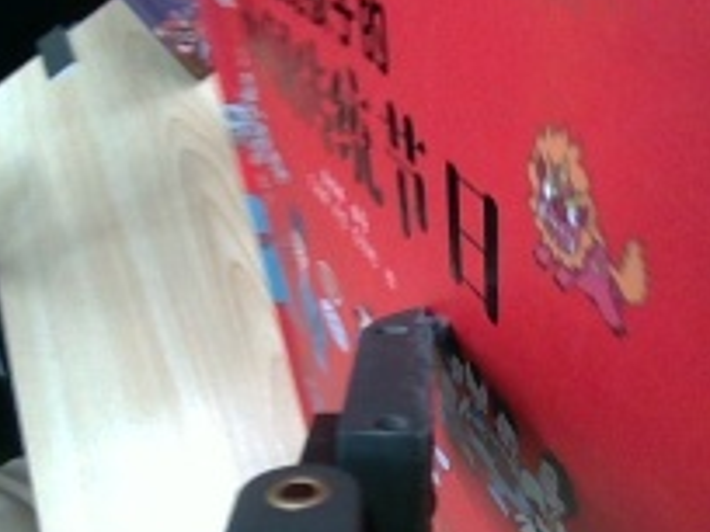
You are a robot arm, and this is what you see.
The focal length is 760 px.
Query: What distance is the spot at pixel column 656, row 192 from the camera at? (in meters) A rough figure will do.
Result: roughly 0.05 meters
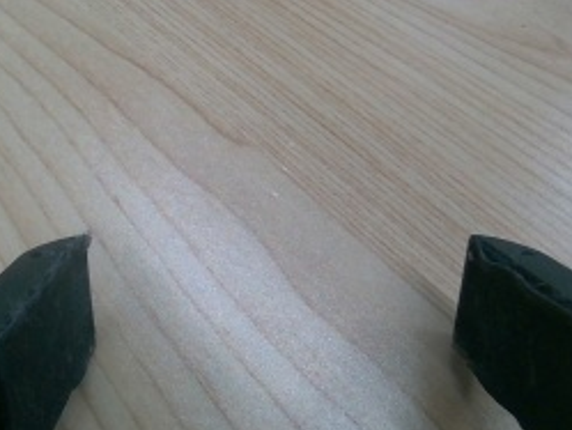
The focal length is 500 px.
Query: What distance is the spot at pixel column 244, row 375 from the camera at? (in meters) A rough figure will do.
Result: roughly 0.10 meters
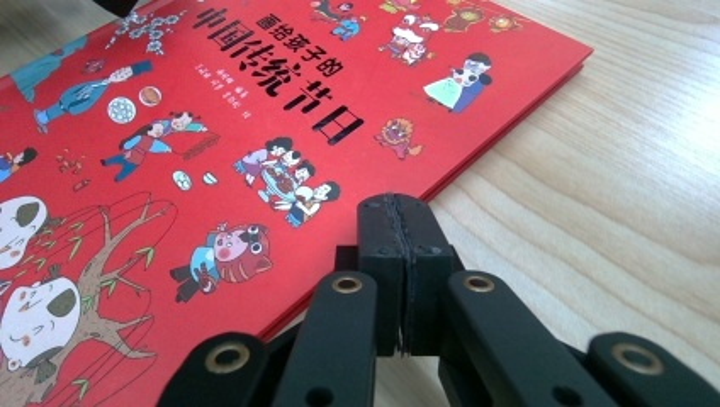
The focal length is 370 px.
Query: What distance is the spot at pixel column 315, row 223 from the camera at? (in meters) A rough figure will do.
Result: roughly 0.11 meters
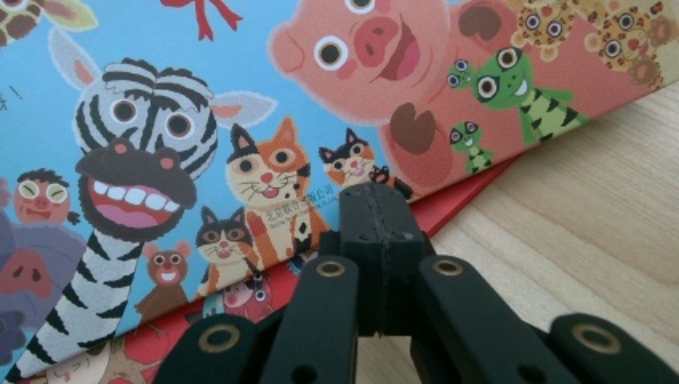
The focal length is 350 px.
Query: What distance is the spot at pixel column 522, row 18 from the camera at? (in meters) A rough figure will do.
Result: roughly 0.09 meters
